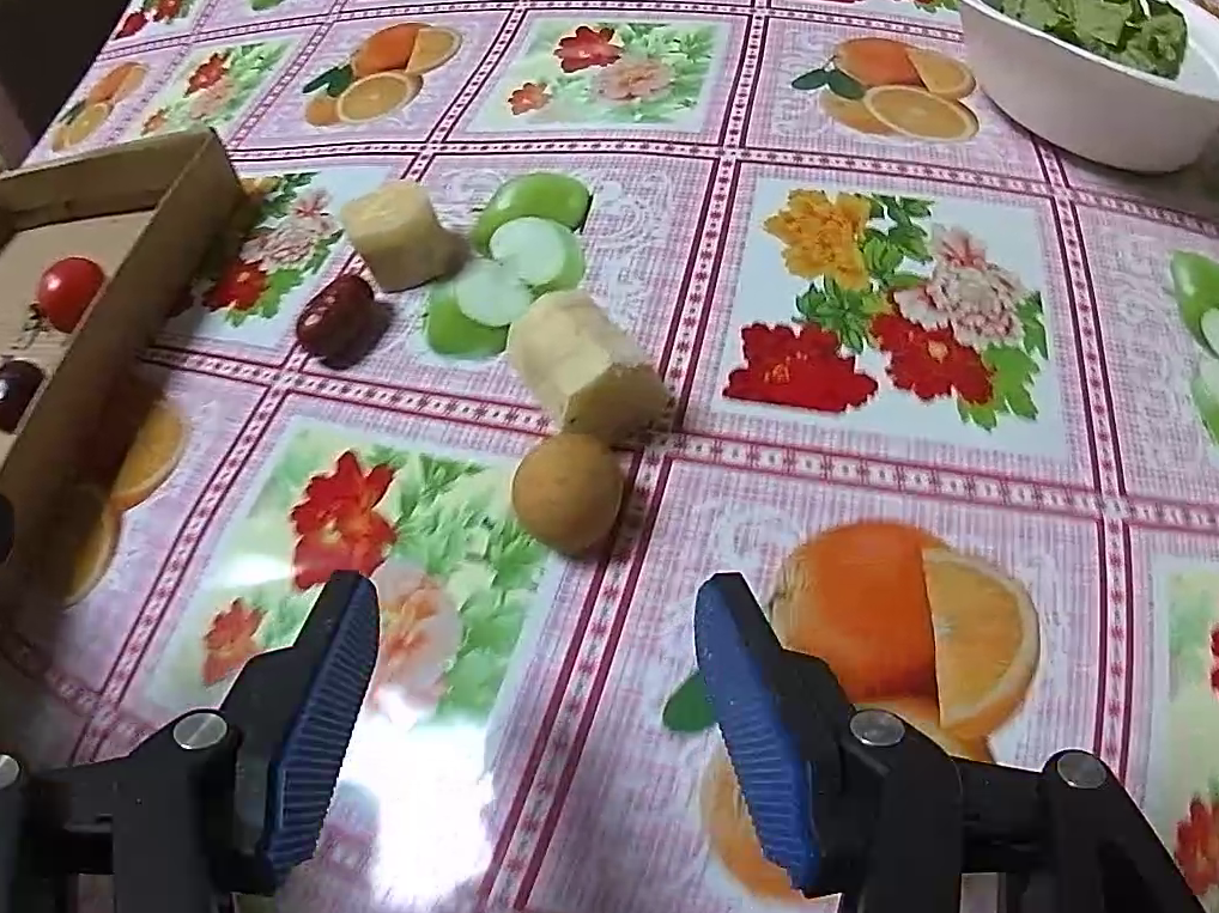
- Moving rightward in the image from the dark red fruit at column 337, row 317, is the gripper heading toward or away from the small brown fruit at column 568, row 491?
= toward
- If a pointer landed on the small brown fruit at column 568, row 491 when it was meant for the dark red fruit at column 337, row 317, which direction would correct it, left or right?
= left
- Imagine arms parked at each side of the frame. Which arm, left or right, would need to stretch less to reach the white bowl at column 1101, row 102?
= right
